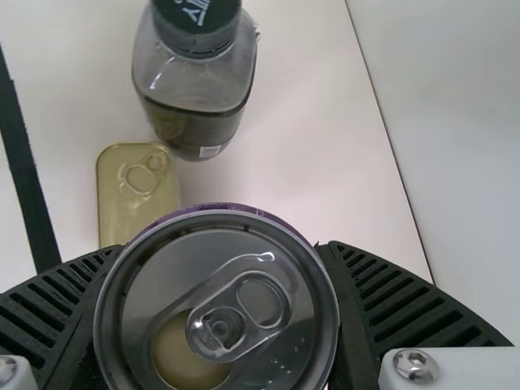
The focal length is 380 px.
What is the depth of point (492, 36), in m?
0.227
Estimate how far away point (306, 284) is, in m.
0.086
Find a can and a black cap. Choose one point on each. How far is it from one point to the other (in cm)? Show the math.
Can: at (216, 320), depth ≈ 8.2 cm
Black cap: at (197, 29), depth ≈ 15.7 cm
Difference across the image ≈ 10.5 cm
Depth difference = 15.7 - 8.2 = 7.5 cm
Straight-line distance = √(difference across the image² + depth difference²) = √(10.5² + 7.5²) = 12.9 cm
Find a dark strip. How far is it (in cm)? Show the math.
Position in the image: (1, 88)
Opposite edges: (2, 136), (25, 129)
Size in the image = √((25 - 2)² + (136 - 129)²) = 24 px
Real size ≈ 1.8 cm
Depth = focal length × real size / size in the image = 380 × 1.8 / 24 = 28.5 cm
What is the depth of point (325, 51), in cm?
34.5
